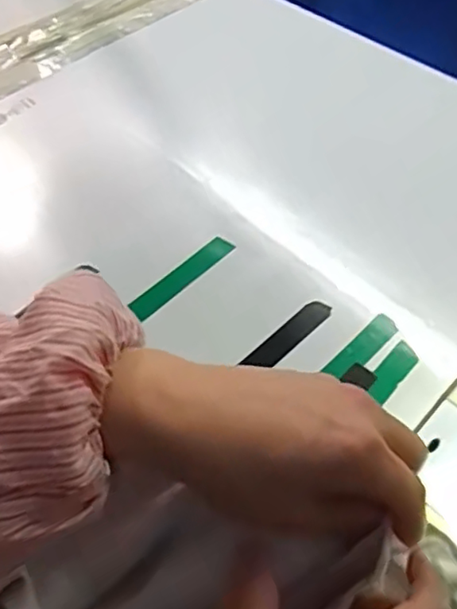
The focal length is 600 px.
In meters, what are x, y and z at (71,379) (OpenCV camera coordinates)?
(-0.058, 0.028, 0.223)

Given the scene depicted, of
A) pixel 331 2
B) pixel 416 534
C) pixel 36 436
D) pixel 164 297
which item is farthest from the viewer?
pixel 331 2

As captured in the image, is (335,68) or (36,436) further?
(335,68)

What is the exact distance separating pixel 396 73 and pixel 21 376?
1.758ft

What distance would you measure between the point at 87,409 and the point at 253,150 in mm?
513

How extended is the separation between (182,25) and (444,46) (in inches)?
15.18

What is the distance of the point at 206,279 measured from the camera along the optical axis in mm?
428

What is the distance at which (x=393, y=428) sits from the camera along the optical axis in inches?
10.37

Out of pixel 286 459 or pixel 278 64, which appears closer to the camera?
pixel 286 459

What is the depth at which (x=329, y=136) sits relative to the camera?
0.677 metres

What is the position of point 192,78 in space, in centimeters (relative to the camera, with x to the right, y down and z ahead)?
(-3.9, -24.5, 64.3)

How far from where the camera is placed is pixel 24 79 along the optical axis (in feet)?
1.867

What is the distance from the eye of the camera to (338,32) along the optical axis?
61.5cm

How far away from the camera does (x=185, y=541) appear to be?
28.6cm

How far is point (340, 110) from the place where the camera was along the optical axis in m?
0.655

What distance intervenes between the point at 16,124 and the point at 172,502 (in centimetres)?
39.6

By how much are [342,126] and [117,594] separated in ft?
1.744

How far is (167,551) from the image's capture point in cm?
29.4

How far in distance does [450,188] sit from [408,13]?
288mm

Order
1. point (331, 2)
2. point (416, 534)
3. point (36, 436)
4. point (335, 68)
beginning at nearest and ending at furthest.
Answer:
1. point (36, 436)
2. point (416, 534)
3. point (335, 68)
4. point (331, 2)

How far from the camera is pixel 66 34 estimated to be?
0.615 meters

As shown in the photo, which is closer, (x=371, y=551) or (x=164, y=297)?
(x=371, y=551)

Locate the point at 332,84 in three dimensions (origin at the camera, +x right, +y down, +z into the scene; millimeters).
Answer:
(111, -235, 638)
